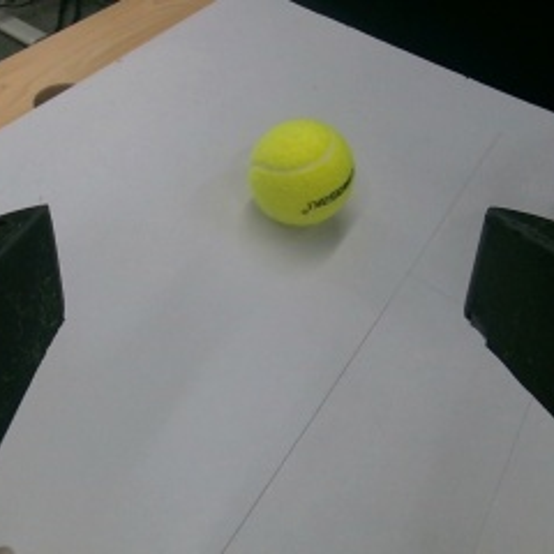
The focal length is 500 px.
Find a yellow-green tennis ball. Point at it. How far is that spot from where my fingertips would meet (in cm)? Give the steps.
Where the fingertips would meet: pixel (254, 255), depth ≈ 10.8 cm
Yellow-green tennis ball: pixel (303, 167), depth ≈ 28.8 cm
Forward = object depth − fingertip depth = 28.8 − 10.8 = 18.0 cm
Right of the fingertips ≈ 3.6 cm
Down from the fingertips ≈ -5.8 cm
Distance = √(forward² + right² + down²) = √(18.0² + 3.6² + (-5.8)²) = 19.3 cm
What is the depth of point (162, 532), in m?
0.220
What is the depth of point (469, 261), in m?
0.332
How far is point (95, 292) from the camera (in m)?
0.292
